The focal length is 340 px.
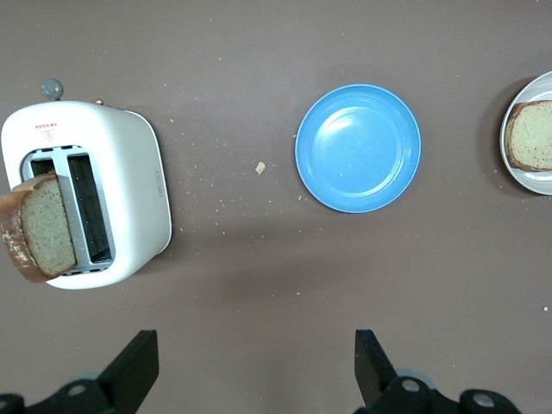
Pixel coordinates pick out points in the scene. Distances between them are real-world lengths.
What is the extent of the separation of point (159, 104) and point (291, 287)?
0.370 meters

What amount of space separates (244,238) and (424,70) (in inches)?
15.62

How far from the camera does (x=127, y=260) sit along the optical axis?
1.309 ft

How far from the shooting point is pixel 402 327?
0.602 metres

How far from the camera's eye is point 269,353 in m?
0.602

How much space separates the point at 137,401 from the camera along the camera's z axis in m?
0.129

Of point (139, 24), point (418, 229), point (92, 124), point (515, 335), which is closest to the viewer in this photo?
point (92, 124)

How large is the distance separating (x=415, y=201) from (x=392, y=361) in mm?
300

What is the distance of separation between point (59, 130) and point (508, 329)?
2.529 ft

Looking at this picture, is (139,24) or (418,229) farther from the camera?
(418,229)

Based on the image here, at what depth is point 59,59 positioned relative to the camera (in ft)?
1.658

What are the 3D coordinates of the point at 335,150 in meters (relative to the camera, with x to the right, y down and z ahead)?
(0.091, -0.096, 0.535)

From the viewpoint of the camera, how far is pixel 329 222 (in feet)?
1.850

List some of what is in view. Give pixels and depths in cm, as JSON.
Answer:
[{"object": "toaster", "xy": [129, 190], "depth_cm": 40.1}]

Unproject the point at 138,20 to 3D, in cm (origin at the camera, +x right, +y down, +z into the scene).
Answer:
(-21.2, -28.7, 50.0)

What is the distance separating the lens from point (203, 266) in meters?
0.570

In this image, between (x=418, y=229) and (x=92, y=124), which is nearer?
(x=92, y=124)

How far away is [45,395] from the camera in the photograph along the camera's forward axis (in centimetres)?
60.1
